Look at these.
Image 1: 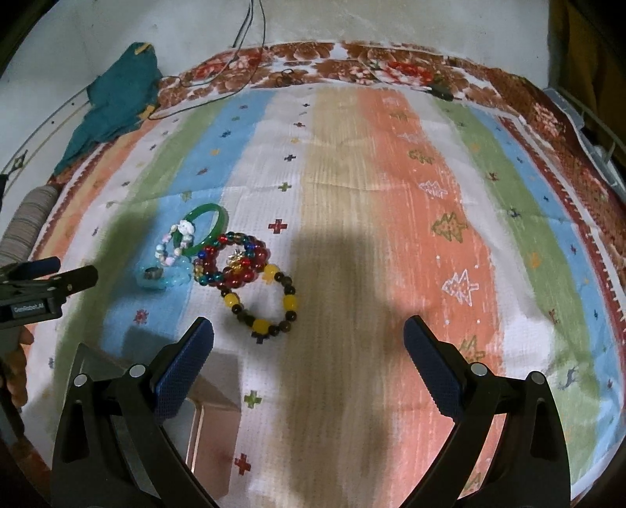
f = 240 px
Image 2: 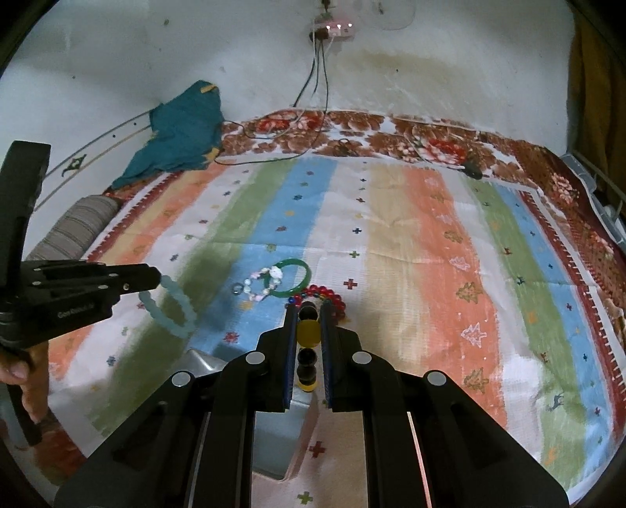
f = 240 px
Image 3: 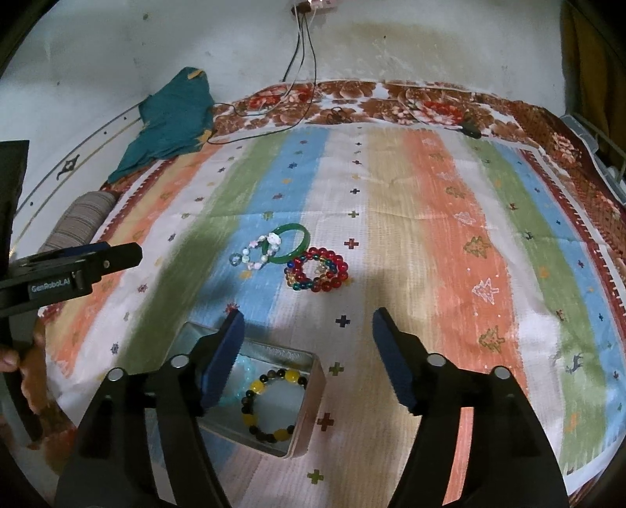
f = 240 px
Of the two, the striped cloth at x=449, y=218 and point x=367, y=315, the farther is the striped cloth at x=449, y=218.
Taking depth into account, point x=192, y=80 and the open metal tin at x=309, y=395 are 1228 millimetres apart.
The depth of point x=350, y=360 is 231 millimetres.
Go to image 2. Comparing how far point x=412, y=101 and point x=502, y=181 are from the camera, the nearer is point x=502, y=181.
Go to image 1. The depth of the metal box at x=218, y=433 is 117 millimetres.
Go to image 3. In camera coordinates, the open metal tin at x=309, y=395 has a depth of 160 millimetres.
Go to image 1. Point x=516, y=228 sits 238 millimetres from the camera.
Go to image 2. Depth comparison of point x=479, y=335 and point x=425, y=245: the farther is point x=425, y=245.
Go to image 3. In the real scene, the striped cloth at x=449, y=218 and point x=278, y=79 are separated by 903 millimetres, point to point.
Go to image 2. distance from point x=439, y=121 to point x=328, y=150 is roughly 500 millimetres
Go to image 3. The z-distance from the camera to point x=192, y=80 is 782 millimetres.
